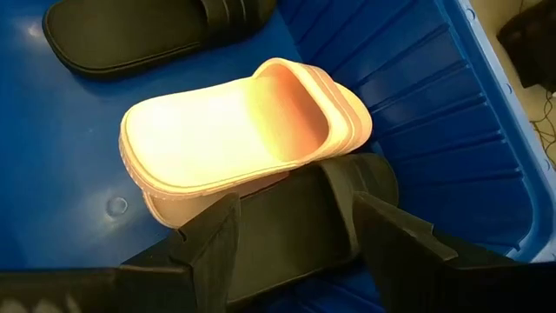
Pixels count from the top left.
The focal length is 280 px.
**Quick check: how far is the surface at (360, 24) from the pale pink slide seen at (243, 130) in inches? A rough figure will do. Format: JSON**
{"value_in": 7}

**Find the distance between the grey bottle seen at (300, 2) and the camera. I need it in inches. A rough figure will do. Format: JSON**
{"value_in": null}

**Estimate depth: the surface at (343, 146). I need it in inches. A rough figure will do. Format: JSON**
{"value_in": 10}

